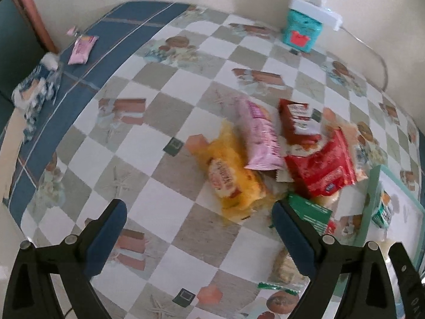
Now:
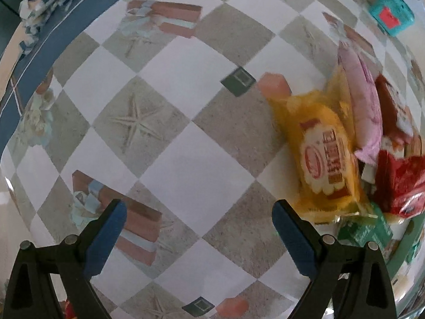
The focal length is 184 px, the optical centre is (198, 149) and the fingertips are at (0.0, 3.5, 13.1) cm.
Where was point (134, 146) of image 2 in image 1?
[121, 197]
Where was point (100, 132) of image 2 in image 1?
[99, 192]
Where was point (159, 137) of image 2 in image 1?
[134, 189]
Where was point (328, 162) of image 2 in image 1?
[222, 178]
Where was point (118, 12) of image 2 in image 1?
[94, 109]
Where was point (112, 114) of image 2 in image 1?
[105, 181]
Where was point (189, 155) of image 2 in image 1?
[153, 196]
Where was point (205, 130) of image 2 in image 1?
[159, 180]
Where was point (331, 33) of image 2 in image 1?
[238, 85]
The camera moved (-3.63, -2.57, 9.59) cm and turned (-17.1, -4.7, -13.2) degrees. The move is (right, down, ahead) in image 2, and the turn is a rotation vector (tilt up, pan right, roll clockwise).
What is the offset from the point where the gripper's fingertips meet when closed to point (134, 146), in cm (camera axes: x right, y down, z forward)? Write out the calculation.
In image 1: (121, 197)
Lens distortion: too large to triangulate
Depth by eye: about 13.8 cm
Right of the camera = (x - centre x) * depth / focal length = (134 - 198) * 13.8 / 184 = -4.8 cm
Down from the camera = (y - centre y) * depth / focal length = (146 - 149) * 13.8 / 184 = -0.2 cm
From the fingertips = (right, down, depth) - fingertips = (-4.8, -0.2, 13.8) - (0.0, 3.5, 13.1) = (-4.8, -3.7, 0.7) cm
If I closed now, would that point be between the fingertips? no
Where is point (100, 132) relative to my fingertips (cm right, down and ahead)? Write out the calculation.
In image 1: (99, 192)
Lens distortion: too large to triangulate
Depth by eye: about 14.1 cm
Right of the camera: about -8.4 cm
Down from the camera: about -1.5 cm
From the fingertips = (right, down, depth) - fingertips = (-8.4, -1.5, 14.1) - (0.0, 3.5, 13.1) = (-8.4, -5.0, 1.0) cm
If I closed now, would that point be between the fingertips? no
